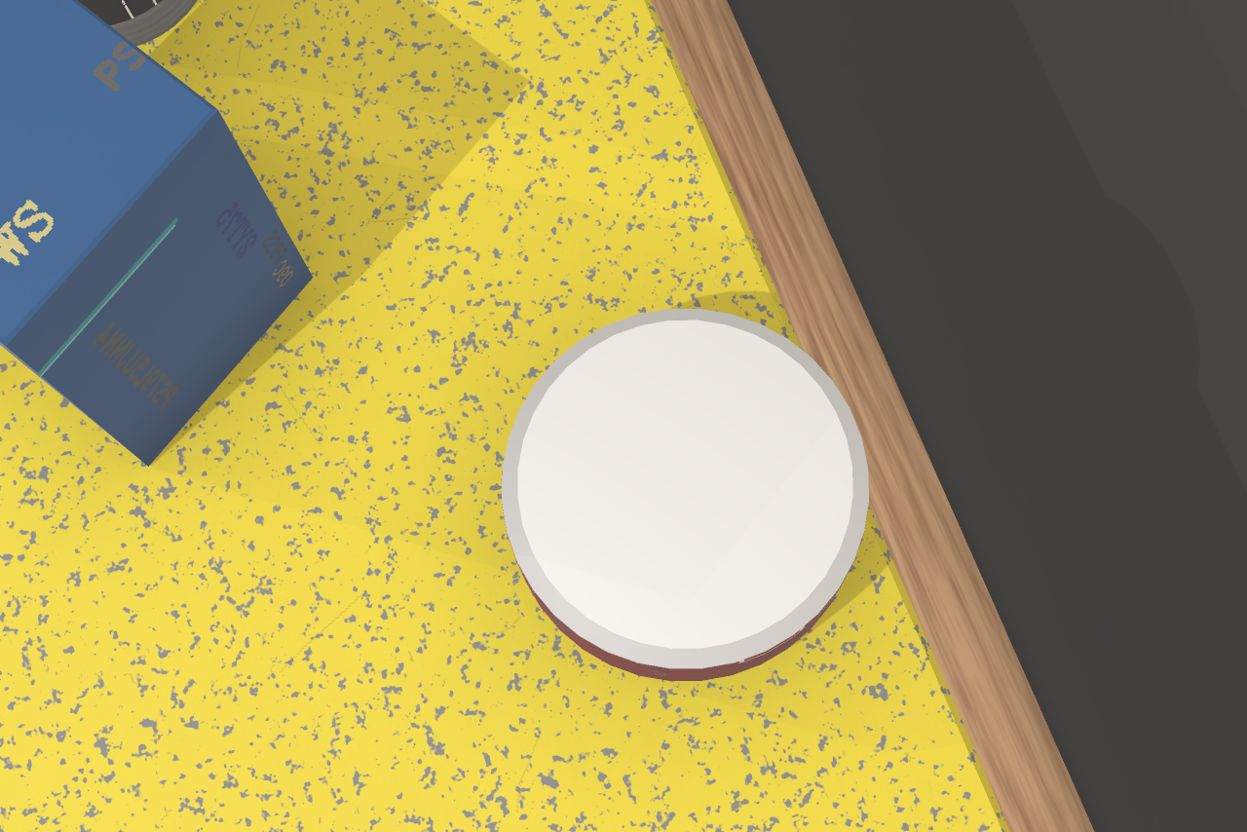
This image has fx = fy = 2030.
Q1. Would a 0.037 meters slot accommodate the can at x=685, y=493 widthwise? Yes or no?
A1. no

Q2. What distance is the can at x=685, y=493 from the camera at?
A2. Around 0.464 meters.

